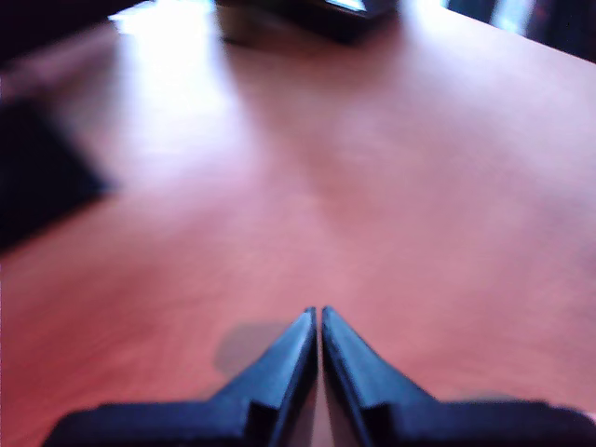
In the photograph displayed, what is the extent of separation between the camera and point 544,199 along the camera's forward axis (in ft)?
1.115

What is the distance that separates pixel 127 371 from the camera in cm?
26.8

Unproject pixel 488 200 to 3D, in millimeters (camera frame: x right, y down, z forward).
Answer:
(154, -19, 341)

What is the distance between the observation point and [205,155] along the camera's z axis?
15.00 inches

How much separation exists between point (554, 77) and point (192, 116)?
36.8 cm

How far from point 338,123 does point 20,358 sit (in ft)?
1.024

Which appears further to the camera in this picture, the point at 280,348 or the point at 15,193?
the point at 15,193

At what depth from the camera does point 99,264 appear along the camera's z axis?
1.036 feet

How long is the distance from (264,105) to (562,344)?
1.044ft

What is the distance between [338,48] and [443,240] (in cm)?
27.1

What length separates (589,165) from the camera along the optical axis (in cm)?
36.0

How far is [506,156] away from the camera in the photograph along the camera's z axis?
1.212 feet

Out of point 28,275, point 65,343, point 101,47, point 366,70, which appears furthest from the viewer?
point 101,47

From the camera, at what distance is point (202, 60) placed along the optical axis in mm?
474

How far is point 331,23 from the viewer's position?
480 millimetres

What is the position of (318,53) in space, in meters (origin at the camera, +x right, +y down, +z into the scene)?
(0.025, -0.191, 0.475)

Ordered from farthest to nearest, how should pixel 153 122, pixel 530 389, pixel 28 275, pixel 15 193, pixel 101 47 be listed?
pixel 101 47 → pixel 153 122 → pixel 15 193 → pixel 28 275 → pixel 530 389

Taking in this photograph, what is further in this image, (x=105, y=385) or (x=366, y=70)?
(x=366, y=70)

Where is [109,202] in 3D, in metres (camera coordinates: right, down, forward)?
(-0.154, -0.018, 0.350)

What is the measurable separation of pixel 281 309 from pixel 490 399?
0.138m

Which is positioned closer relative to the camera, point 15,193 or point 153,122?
point 15,193

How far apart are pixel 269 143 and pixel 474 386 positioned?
0.254 metres

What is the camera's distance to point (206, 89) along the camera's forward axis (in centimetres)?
44.1
